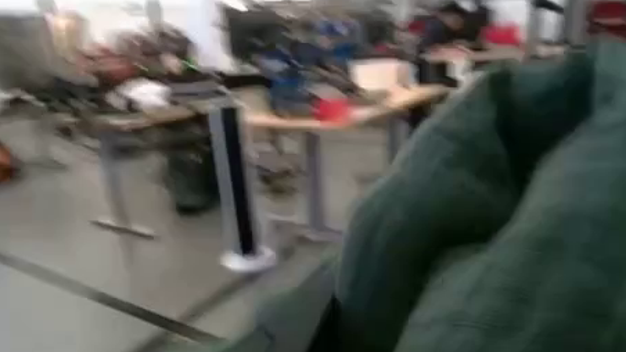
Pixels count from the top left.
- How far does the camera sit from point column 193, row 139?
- roughly 355.2cm
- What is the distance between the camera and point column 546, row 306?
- roughly 6.1cm
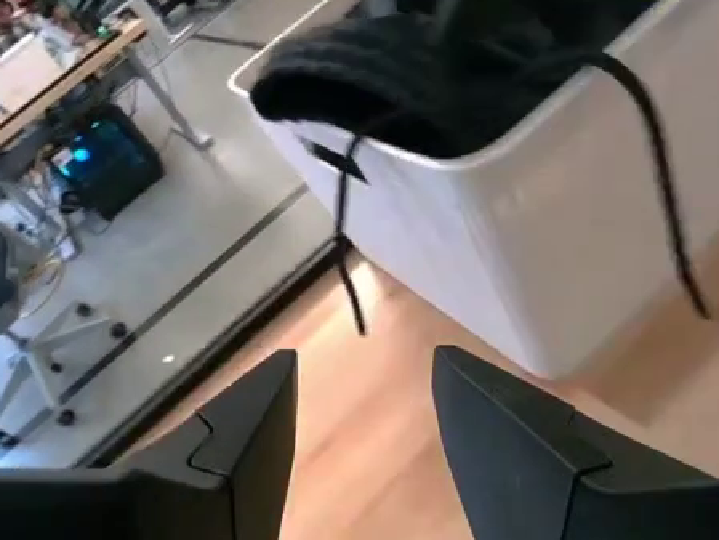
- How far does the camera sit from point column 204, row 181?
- roughly 295.1cm
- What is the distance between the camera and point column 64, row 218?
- roughly 314.6cm
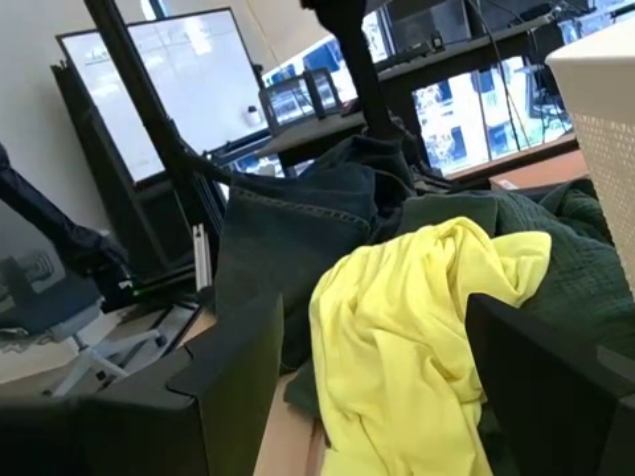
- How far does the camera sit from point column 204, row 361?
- roughly 6.9cm
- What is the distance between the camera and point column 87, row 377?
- roughly 279.1cm
